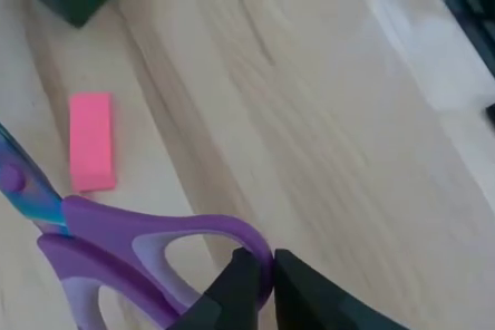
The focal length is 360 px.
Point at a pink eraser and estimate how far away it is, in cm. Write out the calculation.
Location: (90, 105)
Opposite edges: (90, 92), (93, 189)
Size in pixels = √((93 - 90)² + (189 - 92)²) = 97 px
Actual size ≈ 5.0 cm
Depth = focal length × actual size / size in pixels = 360 × 5.0 / 97 = 18.6 cm
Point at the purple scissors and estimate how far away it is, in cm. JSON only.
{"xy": [103, 243], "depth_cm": 11.5}
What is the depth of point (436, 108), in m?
0.193
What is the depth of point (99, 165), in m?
0.173
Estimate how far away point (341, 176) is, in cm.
18.2
